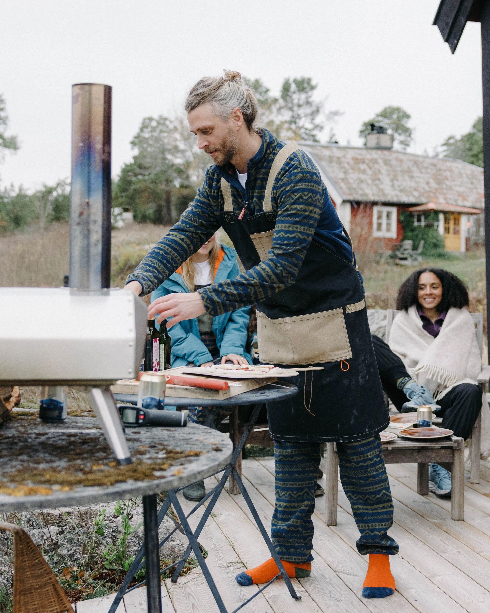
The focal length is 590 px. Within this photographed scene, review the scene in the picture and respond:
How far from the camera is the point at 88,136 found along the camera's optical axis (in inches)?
44.7

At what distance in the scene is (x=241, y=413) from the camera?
10.9 feet

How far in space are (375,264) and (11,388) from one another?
12465 mm

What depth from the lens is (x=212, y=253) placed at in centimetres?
355

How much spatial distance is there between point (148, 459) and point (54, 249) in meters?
7.57

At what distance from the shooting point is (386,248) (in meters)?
21.0

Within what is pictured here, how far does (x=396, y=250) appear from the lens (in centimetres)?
2081

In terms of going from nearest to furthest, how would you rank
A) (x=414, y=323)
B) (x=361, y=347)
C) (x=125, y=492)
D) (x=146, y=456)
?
(x=125, y=492)
(x=146, y=456)
(x=361, y=347)
(x=414, y=323)

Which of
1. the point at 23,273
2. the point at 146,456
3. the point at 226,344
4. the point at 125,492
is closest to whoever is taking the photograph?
the point at 125,492

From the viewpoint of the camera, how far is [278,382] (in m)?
1.99

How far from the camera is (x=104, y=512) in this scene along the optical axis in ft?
7.97

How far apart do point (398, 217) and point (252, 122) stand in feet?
64.7

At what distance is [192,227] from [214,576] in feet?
4.36

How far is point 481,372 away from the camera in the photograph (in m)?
3.78

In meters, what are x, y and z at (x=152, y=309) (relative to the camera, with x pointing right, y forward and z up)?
(-0.24, 1.51, -0.01)

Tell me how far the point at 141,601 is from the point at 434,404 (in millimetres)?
2210

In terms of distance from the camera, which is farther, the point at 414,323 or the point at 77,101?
the point at 414,323

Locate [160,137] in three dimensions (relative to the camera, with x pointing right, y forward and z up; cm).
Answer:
(-329, 2306, 657)

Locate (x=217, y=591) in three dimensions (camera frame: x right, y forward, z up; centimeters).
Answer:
(-8, 182, -88)

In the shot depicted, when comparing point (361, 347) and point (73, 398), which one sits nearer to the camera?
point (361, 347)

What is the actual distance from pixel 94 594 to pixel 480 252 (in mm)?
20133

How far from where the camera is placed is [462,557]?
2.46 m
